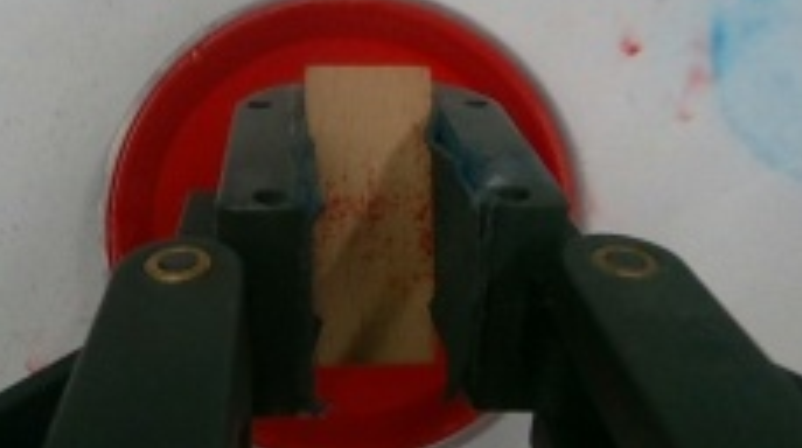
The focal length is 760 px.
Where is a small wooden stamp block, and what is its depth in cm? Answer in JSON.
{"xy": [372, 215], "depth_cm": 10.3}
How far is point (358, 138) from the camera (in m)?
0.102
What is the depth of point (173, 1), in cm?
14.3
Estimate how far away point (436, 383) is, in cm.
12.3
